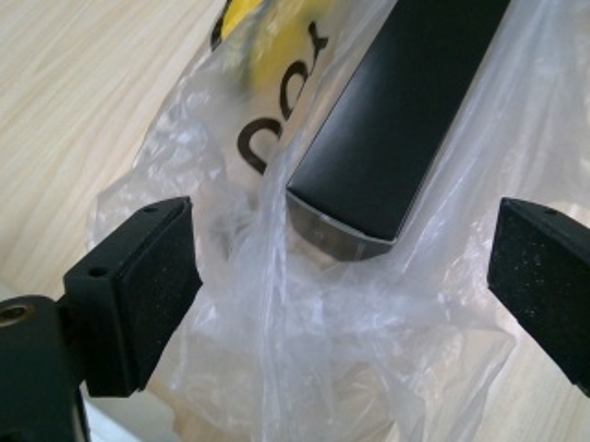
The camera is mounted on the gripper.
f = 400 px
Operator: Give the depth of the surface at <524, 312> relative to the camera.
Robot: Looking through the camera, the surface at <524, 312> is about 9.2 cm away.
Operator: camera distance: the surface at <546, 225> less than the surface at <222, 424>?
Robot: Yep
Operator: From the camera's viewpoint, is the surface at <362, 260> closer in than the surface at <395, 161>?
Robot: Nope
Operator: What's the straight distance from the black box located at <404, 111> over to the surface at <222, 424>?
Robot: The vector from the black box located at <404, 111> to the surface at <222, 424> has a length of 16.2 cm.
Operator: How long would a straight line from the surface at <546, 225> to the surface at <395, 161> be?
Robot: The segment joining the surface at <546, 225> and the surface at <395, 161> has a length of 8.2 cm.
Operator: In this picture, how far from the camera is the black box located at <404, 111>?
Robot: The z-distance from the camera to the black box located at <404, 111> is 16.9 cm.
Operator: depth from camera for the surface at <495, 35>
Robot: The surface at <495, 35> has a depth from the camera of 18.0 cm.
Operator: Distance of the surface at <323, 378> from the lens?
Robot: By my estimate, the surface at <323, 378> is 18.5 cm from the camera.
